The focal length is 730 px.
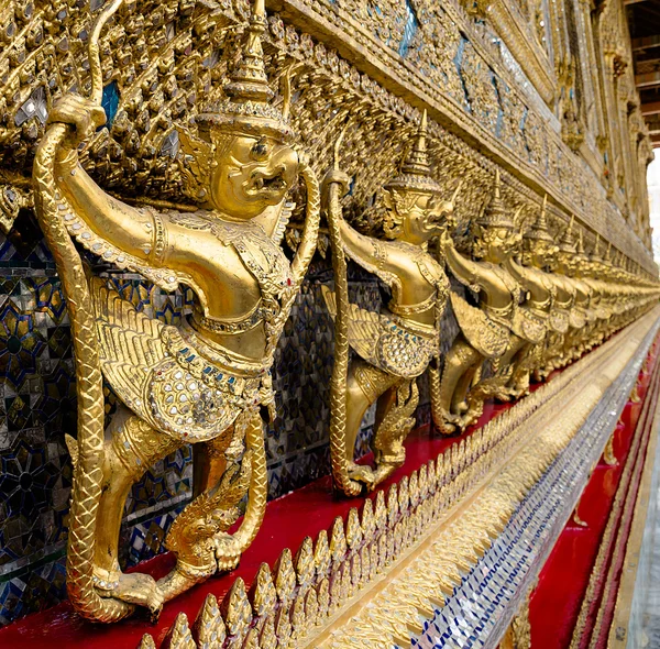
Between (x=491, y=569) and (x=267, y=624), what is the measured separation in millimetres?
506

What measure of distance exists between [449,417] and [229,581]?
879 millimetres

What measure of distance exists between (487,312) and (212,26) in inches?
41.9

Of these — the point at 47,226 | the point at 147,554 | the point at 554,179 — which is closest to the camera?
the point at 47,226

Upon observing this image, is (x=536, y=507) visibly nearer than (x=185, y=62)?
No

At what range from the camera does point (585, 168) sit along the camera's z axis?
471 centimetres

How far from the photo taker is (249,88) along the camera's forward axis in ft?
2.40

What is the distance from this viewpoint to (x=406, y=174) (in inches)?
47.9

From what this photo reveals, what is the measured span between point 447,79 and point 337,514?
39.4 inches

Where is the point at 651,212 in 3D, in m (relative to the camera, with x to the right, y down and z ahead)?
(7.69, -2.67, 17.42)

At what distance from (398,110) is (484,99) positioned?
28.2 inches

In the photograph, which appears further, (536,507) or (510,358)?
(510,358)

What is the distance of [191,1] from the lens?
784 mm

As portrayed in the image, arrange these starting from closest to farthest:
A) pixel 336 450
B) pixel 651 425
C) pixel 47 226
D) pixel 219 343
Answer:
pixel 47 226 < pixel 219 343 < pixel 336 450 < pixel 651 425

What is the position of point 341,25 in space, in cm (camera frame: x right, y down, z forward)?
(2, -43, 106)

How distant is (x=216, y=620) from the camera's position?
1.92 ft

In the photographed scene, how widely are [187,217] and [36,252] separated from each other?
0.19 m

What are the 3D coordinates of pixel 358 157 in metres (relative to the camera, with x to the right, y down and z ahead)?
(0.05, -0.30, 1.30)

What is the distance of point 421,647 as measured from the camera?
789mm

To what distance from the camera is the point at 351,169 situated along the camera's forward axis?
4.25 ft

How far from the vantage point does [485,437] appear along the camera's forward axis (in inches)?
55.5

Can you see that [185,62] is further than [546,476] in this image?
No

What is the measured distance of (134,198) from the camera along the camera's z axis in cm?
88
